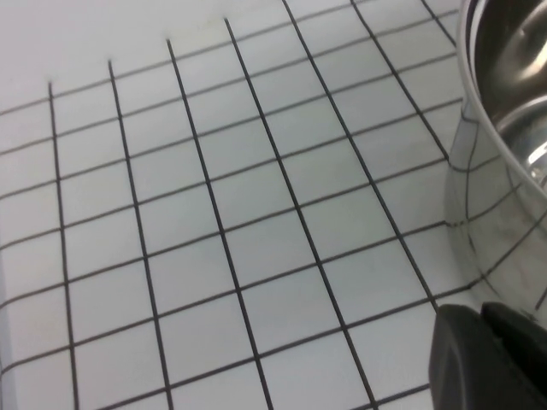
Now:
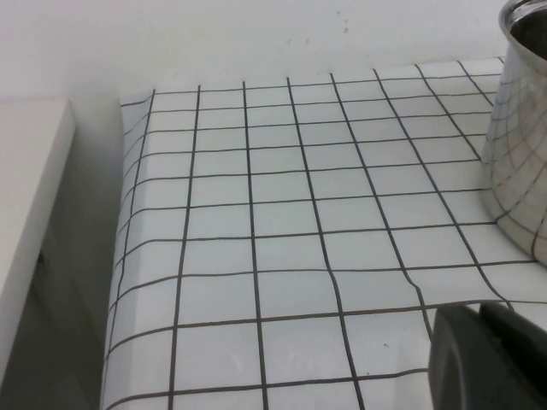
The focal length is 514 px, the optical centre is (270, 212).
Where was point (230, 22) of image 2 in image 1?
out of view
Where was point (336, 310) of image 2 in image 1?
out of view
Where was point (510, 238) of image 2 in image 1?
hidden
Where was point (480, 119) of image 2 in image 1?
[438, 73]
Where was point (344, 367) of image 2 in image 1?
out of view
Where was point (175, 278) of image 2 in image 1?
out of view
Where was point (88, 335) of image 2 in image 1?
hidden
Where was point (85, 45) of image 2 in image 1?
out of view
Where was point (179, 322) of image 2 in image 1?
out of view
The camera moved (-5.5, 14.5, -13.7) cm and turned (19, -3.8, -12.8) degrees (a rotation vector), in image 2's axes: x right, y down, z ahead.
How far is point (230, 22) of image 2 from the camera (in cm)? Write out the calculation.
In image 1: out of view, so can't triangulate
Estimated depth ~ 54.4 cm
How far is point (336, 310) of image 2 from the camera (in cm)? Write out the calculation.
In image 1: out of view, so can't triangulate
Estimated depth ~ 32.0 cm
